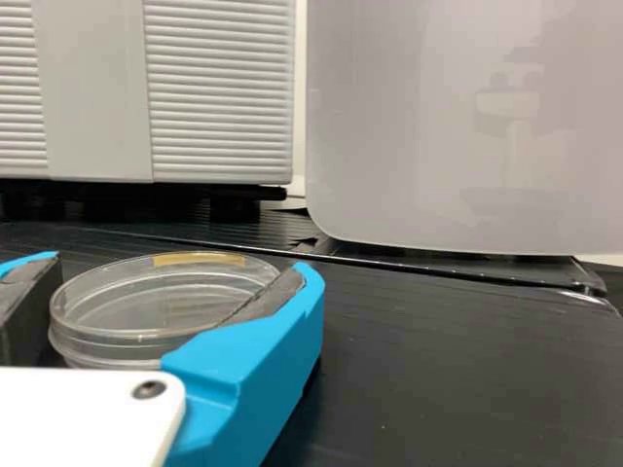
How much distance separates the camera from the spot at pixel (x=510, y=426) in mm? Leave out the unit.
105
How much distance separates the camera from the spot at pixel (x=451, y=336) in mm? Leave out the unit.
143
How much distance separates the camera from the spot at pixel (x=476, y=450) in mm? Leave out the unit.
98
